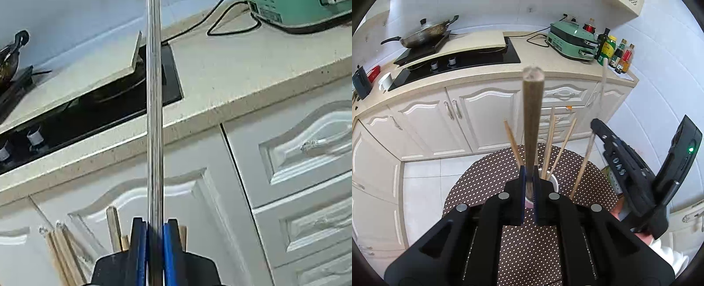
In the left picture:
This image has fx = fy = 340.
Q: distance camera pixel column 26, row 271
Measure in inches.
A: 29.0 in, roughly.
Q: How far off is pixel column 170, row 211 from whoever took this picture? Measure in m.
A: The depth is 0.654 m.
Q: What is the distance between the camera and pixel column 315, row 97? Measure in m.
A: Maybe 0.550 m.
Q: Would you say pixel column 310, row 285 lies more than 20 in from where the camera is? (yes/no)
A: Yes.
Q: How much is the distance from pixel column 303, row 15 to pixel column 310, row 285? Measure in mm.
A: approx 707 mm
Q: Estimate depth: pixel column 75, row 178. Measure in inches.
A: Pixel column 75, row 178 sits about 23.3 in away.
